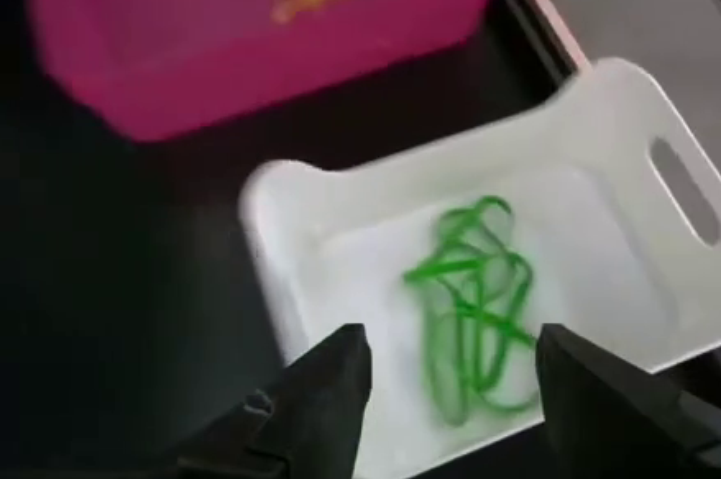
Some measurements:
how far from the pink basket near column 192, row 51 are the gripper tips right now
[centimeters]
24.0 cm
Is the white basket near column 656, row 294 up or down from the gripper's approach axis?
down
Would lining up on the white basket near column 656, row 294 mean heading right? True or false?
true
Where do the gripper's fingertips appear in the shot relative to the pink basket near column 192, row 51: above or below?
below
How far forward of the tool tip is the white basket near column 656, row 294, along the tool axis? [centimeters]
15.4 cm
